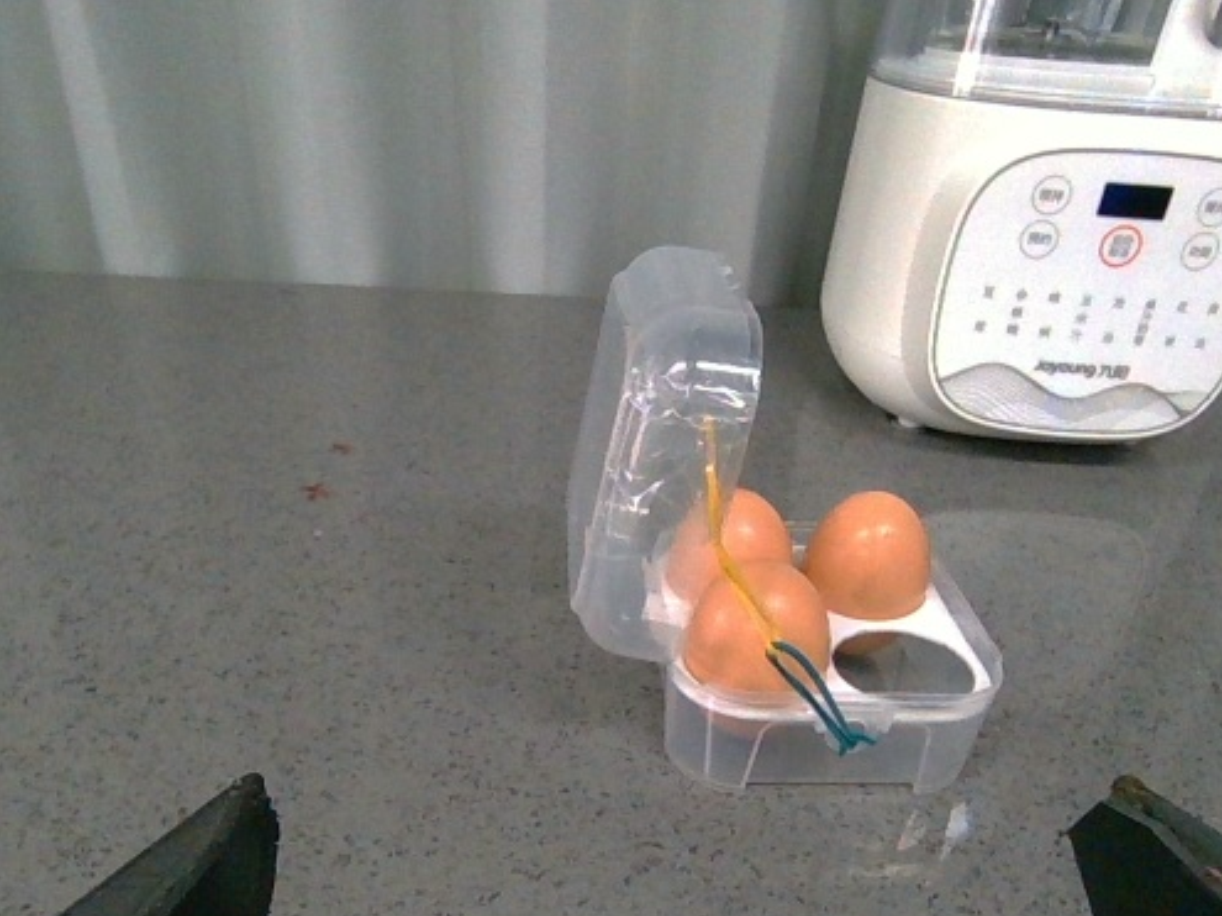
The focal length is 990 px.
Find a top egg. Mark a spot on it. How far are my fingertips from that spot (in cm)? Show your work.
Where the fingertips would meet: pixel (674, 813), depth ≈ 10.2 cm
Top egg: pixel (867, 559), depth ≈ 31.1 cm
Forward = object depth − fingertip depth = 31.1 − 10.2 = 20.9 cm
Right of the fingertips ≈ 7.9 cm
Down from the fingertips ≈ -3.6 cm
Straight-line distance = √(forward² + right² + down²) = √(20.9² + 7.9² + (-3.6)²) = 22.6 cm
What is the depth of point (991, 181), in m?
0.433
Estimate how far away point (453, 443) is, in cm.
50.2
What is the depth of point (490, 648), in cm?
34.9
